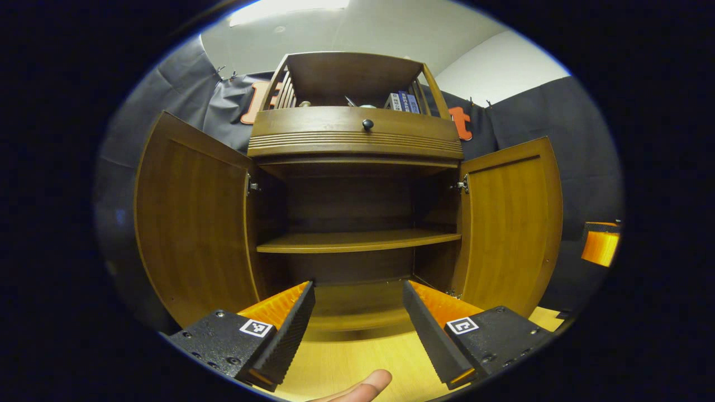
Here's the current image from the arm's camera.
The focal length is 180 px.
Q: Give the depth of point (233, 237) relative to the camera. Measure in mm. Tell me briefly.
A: That's 276 millimeters.
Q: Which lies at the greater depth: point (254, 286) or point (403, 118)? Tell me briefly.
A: Point (403, 118) is the farther one.
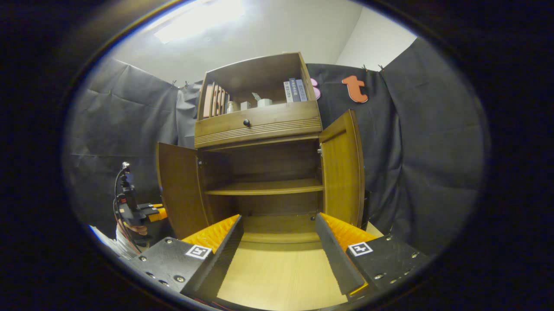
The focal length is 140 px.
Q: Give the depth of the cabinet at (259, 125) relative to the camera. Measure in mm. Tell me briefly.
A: That's 527 millimeters.
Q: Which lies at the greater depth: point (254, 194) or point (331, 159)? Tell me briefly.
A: Point (254, 194) is the farther one.
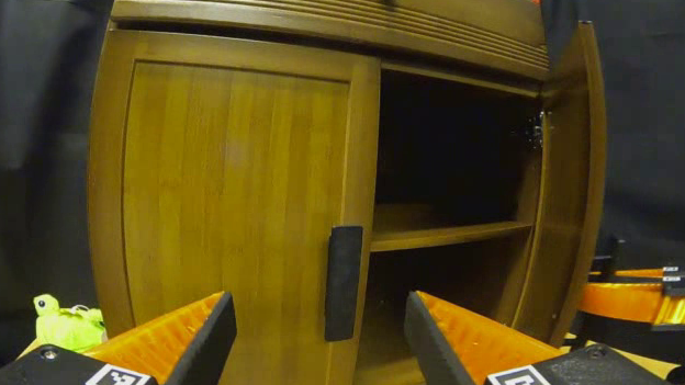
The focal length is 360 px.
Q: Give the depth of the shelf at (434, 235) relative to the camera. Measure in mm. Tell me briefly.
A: That's 397 millimeters.
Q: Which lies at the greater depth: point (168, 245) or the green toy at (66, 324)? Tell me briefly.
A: The green toy at (66, 324) is the farther one.
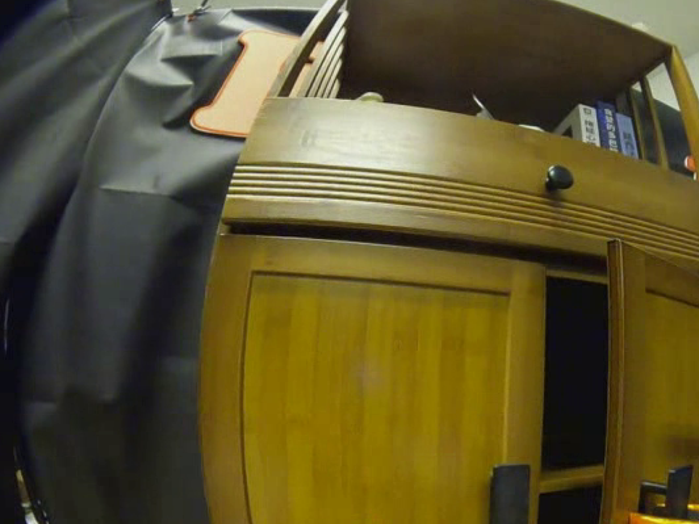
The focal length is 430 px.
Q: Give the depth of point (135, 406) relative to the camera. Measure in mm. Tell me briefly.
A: That's 588 millimeters.
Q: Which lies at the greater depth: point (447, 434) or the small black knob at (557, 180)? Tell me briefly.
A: The small black knob at (557, 180) is the farther one.
